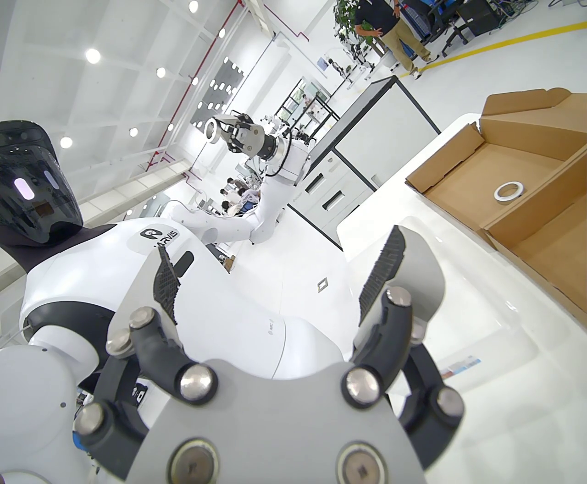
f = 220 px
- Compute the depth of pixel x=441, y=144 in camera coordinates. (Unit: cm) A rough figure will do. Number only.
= 69
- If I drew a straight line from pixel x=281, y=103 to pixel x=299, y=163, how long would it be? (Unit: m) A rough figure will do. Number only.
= 5.79
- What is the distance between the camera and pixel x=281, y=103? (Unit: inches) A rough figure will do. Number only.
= 214
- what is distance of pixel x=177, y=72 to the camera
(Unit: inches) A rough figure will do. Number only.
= 182
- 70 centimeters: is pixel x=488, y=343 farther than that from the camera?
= No
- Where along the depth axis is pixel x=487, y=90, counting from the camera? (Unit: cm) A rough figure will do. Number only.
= 172
